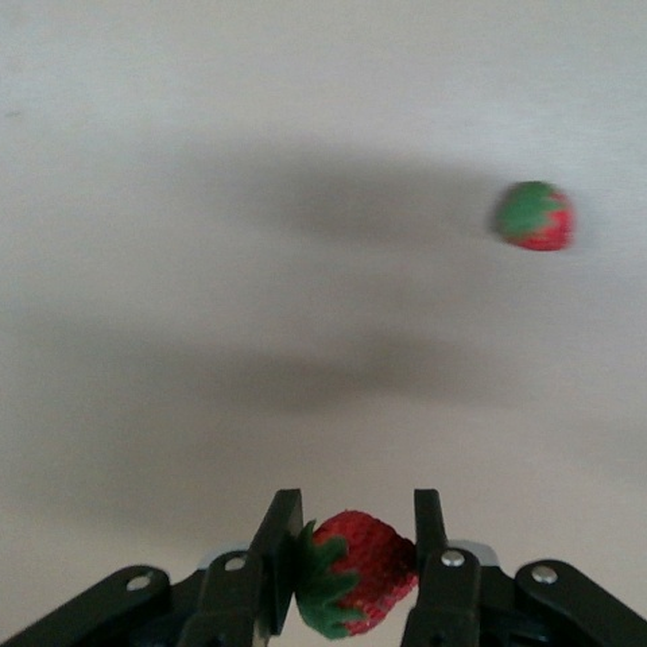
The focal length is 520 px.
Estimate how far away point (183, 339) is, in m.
0.297
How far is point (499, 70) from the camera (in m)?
0.239
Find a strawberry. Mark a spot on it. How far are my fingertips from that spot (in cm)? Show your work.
Where the fingertips would meet: at (357, 515), depth ≈ 16.4 cm
Strawberry: at (533, 219), depth ≈ 23.1 cm
Ahead = object depth - fingertip depth = 23.1 - 16.4 = 6.7 cm
Right of the fingertips ≈ 7.3 cm
Down from the fingertips ≈ -10.7 cm
Total distance = √(ahead² + right² + down²) = √(6.7² + 7.3² + (-10.7)²) = 14.6 cm
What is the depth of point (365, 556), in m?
0.137
